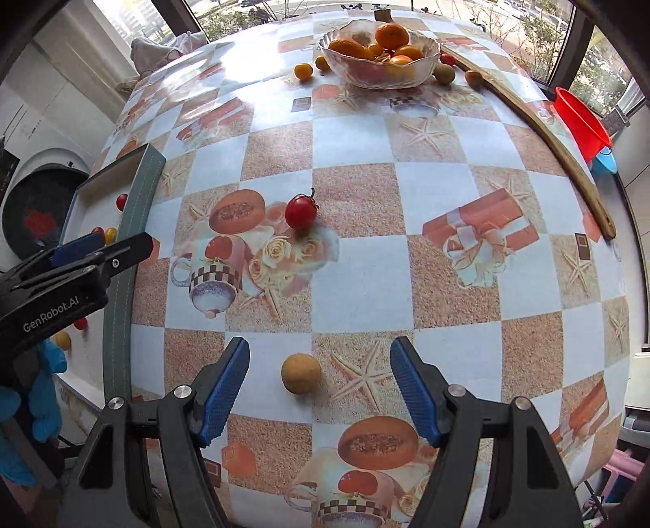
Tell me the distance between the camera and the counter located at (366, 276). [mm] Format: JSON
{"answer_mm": 162}
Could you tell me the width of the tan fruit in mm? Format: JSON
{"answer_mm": 24}
